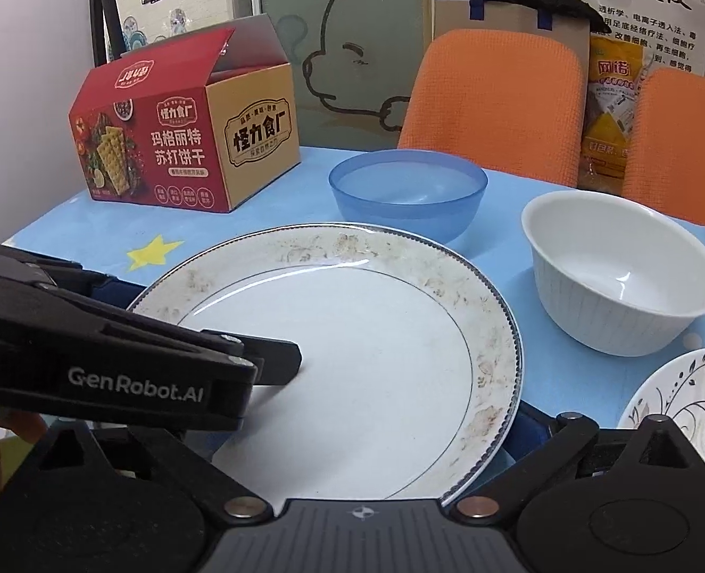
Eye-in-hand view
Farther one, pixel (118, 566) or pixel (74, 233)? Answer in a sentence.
The farther one is pixel (74, 233).

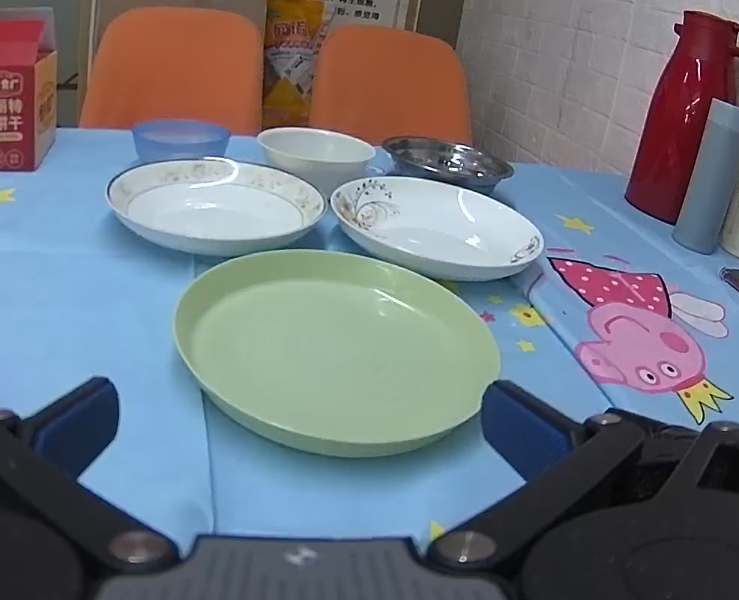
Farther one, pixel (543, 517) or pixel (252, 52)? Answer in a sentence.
The farther one is pixel (252, 52).

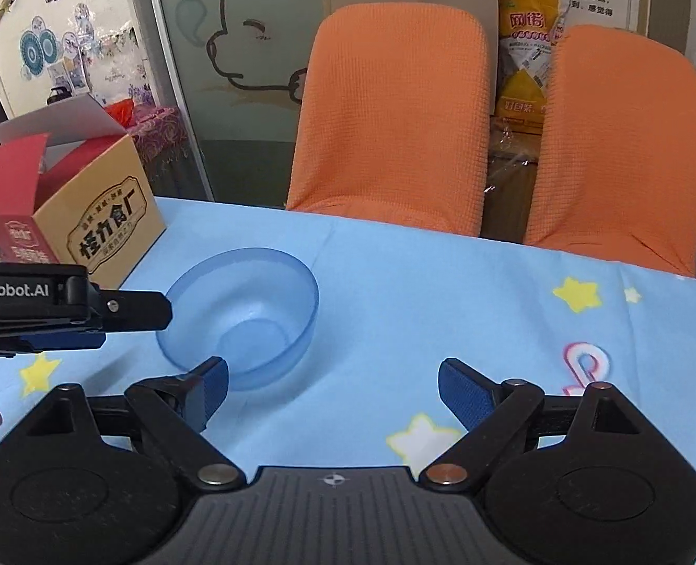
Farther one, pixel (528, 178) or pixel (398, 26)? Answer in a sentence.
The farther one is pixel (528, 178).

